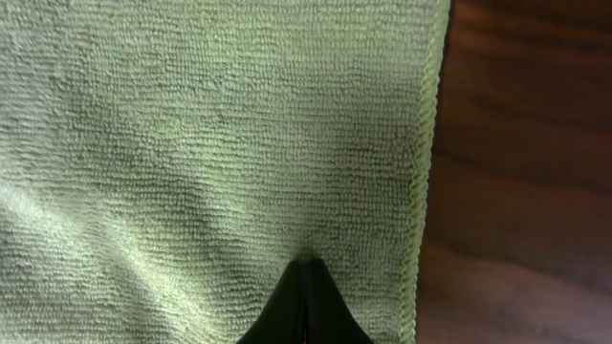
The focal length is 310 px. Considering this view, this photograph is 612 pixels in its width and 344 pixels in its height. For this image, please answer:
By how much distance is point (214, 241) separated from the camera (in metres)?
0.09

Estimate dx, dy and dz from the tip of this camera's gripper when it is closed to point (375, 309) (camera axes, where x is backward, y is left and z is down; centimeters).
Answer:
(0.0, -2.2, 0.8)

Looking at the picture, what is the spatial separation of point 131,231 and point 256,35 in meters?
0.07

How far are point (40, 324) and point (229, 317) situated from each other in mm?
64

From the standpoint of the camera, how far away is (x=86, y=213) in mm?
95

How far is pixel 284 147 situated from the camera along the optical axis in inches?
3.56

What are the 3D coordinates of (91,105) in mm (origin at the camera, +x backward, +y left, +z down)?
(-92, 63, -19)

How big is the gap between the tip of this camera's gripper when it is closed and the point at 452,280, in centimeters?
4.7

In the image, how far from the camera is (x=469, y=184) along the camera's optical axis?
91 mm

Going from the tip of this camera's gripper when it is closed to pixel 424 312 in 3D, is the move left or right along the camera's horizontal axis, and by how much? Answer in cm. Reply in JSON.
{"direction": "right", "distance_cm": 3.9}

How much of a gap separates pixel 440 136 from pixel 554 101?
0.104 ft

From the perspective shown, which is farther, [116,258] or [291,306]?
[116,258]

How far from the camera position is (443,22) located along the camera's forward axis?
8.3 centimetres

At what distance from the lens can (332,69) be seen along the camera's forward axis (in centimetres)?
8.7

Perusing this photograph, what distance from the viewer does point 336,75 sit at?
8.7 centimetres

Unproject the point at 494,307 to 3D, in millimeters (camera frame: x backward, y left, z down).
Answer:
(-96, -60, 43)

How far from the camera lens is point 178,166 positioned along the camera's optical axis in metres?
0.09

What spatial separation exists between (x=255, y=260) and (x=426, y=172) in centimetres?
5.7

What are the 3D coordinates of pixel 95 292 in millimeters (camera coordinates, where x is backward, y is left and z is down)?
(-100, 68, 40)

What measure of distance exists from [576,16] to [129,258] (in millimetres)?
145

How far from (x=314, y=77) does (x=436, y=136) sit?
3.9 cm

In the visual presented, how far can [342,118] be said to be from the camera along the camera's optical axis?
8.9 cm

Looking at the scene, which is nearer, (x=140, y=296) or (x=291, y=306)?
(x=291, y=306)

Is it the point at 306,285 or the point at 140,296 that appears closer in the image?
the point at 306,285
